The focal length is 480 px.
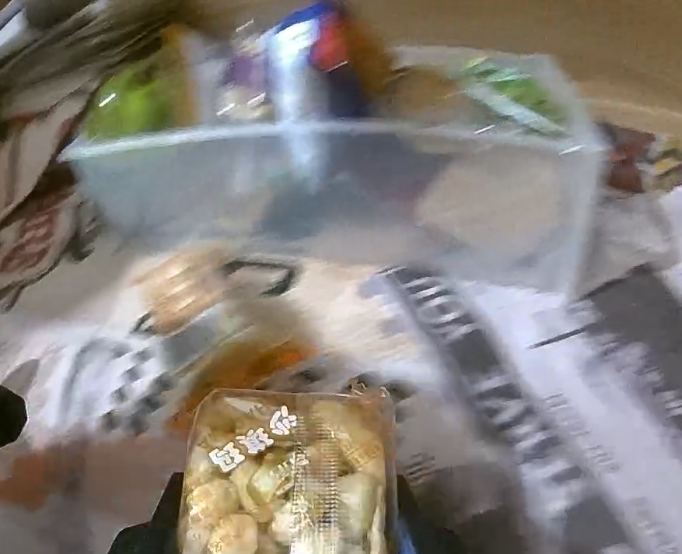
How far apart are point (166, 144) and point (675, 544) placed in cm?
25.0

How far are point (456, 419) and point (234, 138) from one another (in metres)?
0.143

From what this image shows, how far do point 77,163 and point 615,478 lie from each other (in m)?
0.277

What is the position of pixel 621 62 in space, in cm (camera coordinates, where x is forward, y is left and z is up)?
(29.3, -21.2, 17.1)

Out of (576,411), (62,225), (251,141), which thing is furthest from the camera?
(62,225)

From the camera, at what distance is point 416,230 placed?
0.687ft

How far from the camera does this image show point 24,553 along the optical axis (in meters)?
0.117

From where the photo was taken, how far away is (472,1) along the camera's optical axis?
306 millimetres

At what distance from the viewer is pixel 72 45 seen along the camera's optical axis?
0.933 ft

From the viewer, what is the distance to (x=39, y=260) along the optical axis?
0.894 ft

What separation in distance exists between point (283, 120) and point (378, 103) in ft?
0.130

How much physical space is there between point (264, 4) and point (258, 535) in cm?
38.6

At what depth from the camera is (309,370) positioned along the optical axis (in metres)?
0.175

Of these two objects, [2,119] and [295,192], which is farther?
[2,119]

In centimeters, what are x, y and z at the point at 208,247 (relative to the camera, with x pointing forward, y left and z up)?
(25.0, 7.0, 1.7)

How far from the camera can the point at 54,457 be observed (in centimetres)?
15.0

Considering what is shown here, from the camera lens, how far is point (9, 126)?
35.8cm

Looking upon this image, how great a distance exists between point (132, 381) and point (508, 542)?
153mm

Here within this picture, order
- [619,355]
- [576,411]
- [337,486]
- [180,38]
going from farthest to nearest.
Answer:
[180,38] → [619,355] → [576,411] → [337,486]

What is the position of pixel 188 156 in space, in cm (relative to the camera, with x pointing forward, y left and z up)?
(21.0, 6.8, 5.7)

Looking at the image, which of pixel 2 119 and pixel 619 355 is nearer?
pixel 619 355

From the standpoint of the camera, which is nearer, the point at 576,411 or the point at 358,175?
the point at 576,411

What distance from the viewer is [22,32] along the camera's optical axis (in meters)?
0.238
